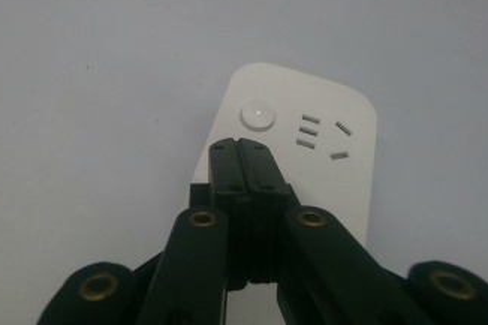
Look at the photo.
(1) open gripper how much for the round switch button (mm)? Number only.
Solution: 13
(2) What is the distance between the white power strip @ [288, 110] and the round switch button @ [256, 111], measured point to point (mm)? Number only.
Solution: 14
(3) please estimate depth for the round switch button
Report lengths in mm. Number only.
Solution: 135
